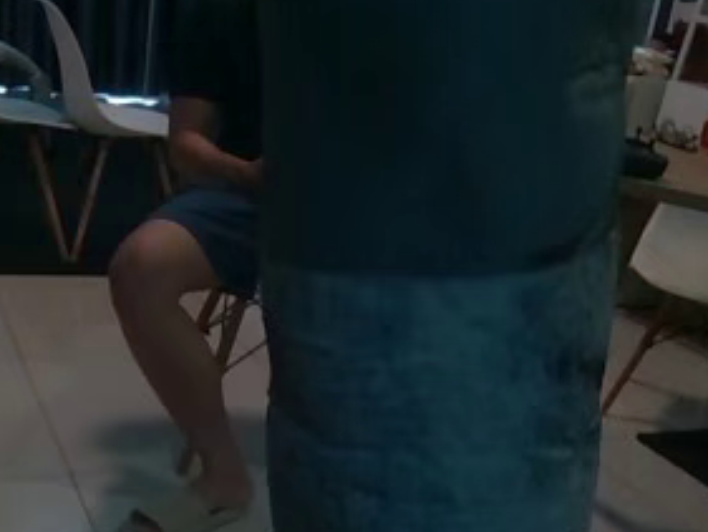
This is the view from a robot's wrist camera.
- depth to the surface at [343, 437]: 8cm
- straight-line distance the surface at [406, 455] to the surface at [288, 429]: 1cm
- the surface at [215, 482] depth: 159cm
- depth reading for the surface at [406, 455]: 8cm
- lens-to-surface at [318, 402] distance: 8cm
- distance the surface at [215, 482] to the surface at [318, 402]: 157cm
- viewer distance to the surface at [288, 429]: 8cm
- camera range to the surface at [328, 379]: 8cm
